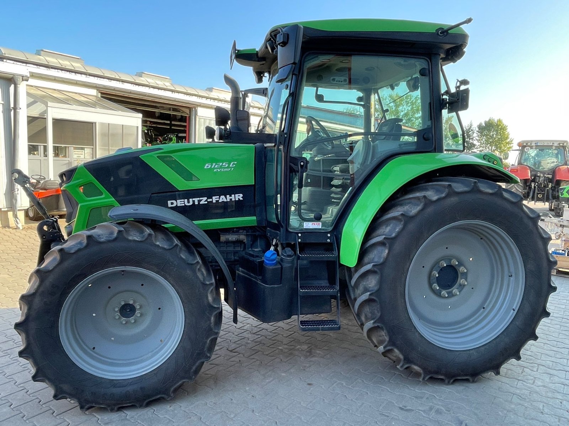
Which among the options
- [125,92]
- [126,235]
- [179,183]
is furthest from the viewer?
[125,92]

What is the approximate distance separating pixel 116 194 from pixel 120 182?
0.31ft

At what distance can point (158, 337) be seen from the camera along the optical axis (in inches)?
110

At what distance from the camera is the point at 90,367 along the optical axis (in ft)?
8.50

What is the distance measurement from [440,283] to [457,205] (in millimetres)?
648

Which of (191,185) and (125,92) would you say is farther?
(125,92)

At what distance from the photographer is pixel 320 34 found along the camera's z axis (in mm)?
2809

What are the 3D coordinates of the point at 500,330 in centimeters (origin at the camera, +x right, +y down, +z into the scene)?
(161, 88, 303)

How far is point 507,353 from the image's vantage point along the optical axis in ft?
9.76

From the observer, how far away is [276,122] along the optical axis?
10.2ft

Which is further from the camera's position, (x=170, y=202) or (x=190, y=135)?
(x=190, y=135)

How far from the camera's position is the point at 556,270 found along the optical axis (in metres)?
5.98

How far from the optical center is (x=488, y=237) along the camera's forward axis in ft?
10.1

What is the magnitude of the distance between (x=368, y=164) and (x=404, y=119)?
18.6 inches

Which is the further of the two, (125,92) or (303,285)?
(125,92)

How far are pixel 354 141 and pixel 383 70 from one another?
0.60 metres

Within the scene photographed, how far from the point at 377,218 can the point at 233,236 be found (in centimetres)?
113

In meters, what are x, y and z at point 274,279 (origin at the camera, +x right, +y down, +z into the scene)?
(-0.08, 0.48, 2.91)

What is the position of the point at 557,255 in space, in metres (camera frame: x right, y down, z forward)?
(3.97, 0.61, 5.89)

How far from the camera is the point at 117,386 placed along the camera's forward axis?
257 cm

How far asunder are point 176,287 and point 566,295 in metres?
4.94

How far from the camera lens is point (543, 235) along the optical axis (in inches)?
118

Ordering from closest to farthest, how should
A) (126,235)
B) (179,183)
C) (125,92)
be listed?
(126,235) → (179,183) → (125,92)
